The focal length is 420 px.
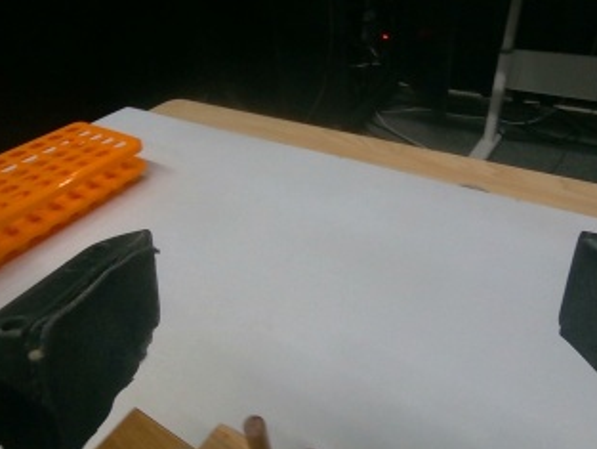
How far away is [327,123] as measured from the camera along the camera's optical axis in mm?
1726

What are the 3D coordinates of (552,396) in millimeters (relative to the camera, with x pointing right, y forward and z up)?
(155, 245, -105)

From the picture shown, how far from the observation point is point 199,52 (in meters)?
1.650

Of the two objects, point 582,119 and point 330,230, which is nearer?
point 330,230

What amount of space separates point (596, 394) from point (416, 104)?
2033 mm

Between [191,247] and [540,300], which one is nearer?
[540,300]

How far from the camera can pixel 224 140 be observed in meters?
0.556

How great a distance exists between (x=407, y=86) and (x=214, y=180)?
1.930 m

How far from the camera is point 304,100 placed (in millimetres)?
1662

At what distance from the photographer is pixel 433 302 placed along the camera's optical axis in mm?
310

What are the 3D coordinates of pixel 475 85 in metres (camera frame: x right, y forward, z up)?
(0.870, 1.988, 0.683)

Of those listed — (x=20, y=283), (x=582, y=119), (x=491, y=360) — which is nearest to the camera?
(x=491, y=360)

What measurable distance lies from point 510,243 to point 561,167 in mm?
1466

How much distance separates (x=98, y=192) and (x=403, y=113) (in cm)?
182.7

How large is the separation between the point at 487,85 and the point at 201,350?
208.3cm

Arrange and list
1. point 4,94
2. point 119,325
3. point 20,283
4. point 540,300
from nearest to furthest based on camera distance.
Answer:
point 119,325 < point 540,300 < point 20,283 < point 4,94

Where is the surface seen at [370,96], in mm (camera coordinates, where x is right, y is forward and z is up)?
(349, 1972, 613)

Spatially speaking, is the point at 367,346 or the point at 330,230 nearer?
the point at 367,346

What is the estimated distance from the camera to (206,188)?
46.7 cm

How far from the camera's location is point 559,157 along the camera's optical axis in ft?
5.232

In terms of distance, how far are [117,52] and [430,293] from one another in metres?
1.343

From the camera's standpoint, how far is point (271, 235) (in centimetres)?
39.2

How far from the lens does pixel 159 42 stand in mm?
1465
